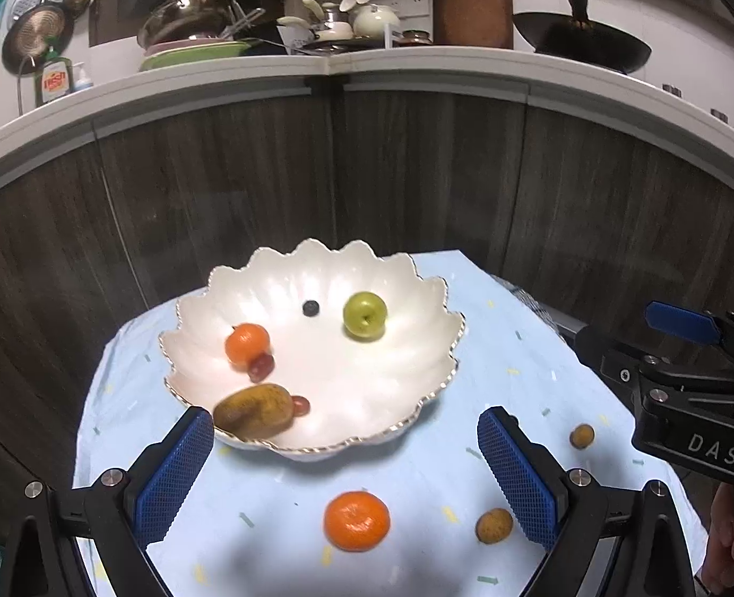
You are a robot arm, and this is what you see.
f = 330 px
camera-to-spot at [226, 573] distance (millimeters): 152
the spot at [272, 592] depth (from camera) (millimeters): 146
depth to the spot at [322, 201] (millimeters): 675
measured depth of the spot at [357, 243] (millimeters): 401
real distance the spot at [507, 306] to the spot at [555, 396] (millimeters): 146
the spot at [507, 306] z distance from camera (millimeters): 401
